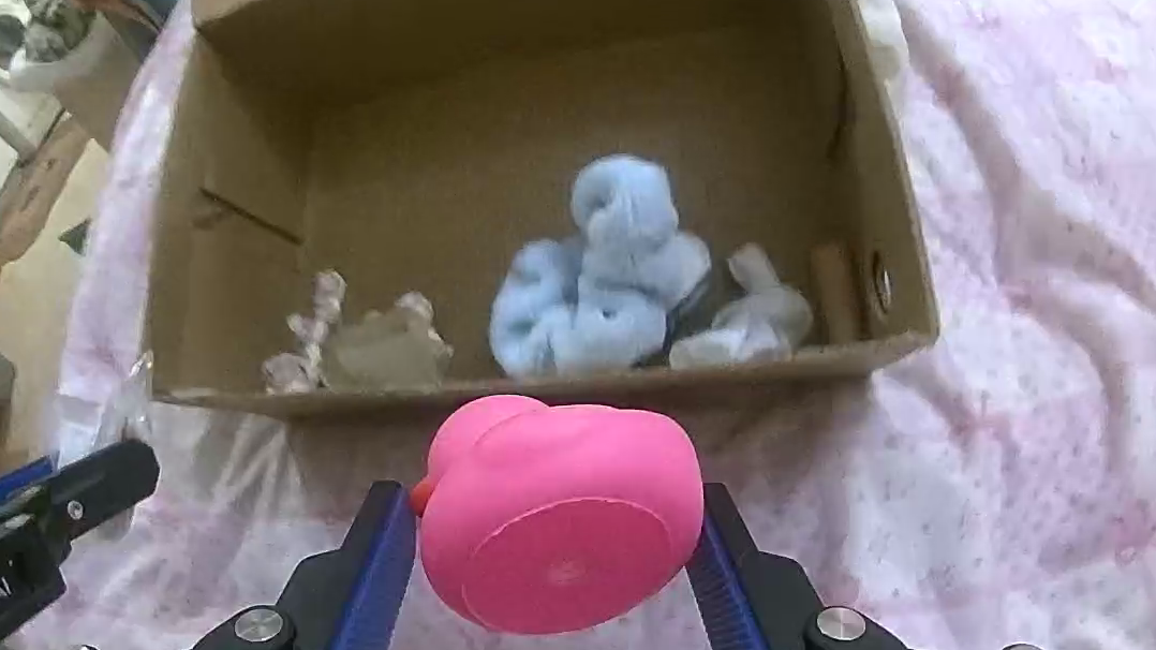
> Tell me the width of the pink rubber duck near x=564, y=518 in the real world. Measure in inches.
1.7
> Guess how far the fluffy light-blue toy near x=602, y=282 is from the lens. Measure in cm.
22.0
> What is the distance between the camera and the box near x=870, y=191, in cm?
20.2
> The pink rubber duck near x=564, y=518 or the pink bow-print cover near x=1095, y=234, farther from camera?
pink bow-print cover
